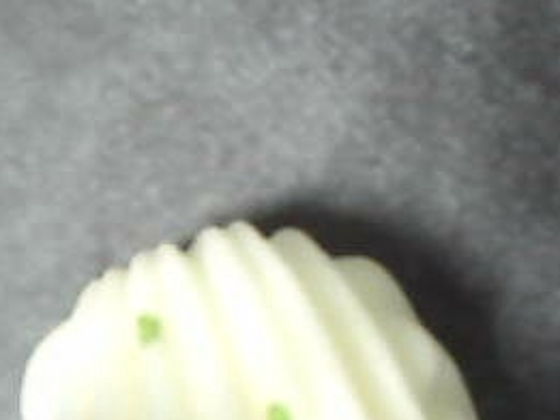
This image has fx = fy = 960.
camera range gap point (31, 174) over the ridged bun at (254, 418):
34 mm
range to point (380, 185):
120 mm
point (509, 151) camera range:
118 mm
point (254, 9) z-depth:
120 mm
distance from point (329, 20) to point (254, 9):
9 mm
